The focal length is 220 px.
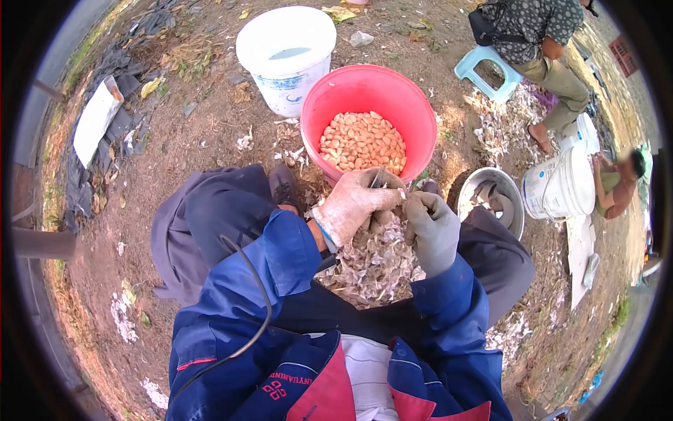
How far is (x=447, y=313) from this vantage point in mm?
279

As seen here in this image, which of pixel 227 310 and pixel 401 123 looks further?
pixel 401 123

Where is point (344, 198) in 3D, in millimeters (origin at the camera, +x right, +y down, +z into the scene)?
(8, -5, 291)

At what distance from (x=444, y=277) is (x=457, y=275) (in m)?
0.02

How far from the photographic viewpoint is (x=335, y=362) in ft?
0.67

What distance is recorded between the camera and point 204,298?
0.26 meters

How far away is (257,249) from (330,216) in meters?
0.12

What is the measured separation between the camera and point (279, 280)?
295mm

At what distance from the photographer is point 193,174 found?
71.4cm

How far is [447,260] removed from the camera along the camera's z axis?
27.8cm

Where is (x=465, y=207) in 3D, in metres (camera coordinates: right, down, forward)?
(0.500, 0.020, 0.749)

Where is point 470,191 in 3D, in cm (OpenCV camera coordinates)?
(53.3, -4.3, 76.1)

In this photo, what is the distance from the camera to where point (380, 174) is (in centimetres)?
31.2

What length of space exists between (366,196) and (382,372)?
10.36 inches

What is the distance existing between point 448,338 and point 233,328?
1.082ft

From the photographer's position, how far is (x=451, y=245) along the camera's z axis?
28.4cm

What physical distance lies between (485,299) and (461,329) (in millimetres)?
69

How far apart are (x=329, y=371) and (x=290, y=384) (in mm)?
46

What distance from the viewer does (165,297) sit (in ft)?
2.12
